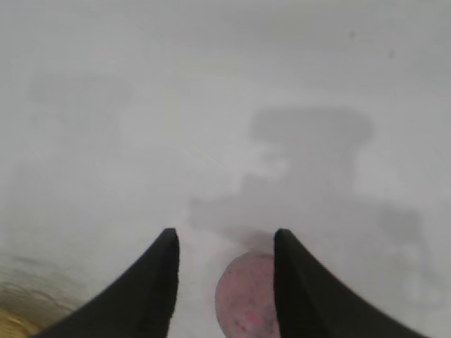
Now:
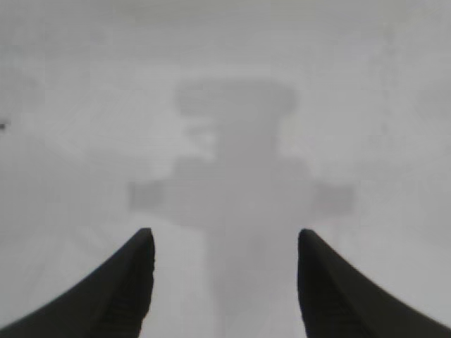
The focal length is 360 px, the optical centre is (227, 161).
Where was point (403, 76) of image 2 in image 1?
out of view
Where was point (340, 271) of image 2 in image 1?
on the gripper
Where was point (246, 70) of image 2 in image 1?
out of view
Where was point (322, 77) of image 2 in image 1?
out of view
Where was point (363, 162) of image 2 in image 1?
out of view
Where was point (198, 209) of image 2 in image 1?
out of view
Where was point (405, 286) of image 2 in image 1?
out of view
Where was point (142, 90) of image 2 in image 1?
out of view
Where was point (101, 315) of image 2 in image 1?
on the gripper
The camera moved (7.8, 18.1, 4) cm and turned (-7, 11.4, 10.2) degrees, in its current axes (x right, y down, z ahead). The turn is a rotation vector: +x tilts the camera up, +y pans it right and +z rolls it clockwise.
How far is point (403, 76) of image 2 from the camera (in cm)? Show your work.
In image 1: out of view, so can't triangulate
Estimated depth ≈ 25.8 cm
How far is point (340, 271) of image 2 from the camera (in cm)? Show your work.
In image 1: it moves with the camera, so can't triangulate
Estimated depth ≈ 9.2 cm
